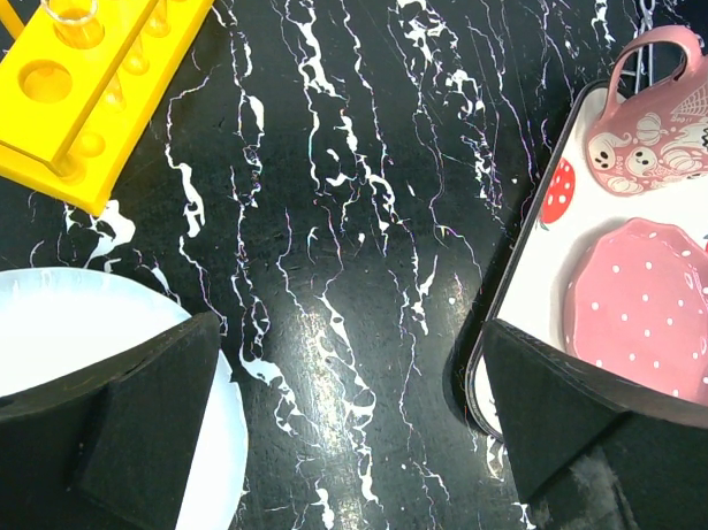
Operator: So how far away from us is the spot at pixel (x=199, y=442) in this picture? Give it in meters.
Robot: 0.264 meters
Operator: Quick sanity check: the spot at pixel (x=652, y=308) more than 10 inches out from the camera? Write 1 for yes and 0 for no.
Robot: 1
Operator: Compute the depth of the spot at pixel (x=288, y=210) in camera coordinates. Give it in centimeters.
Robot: 33.3 centimeters
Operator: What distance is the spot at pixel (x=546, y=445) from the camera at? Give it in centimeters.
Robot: 10.1 centimeters
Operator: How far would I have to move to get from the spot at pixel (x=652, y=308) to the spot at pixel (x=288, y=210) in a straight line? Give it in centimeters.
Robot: 34.4 centimeters
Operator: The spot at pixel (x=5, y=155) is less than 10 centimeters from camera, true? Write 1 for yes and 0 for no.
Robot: 0
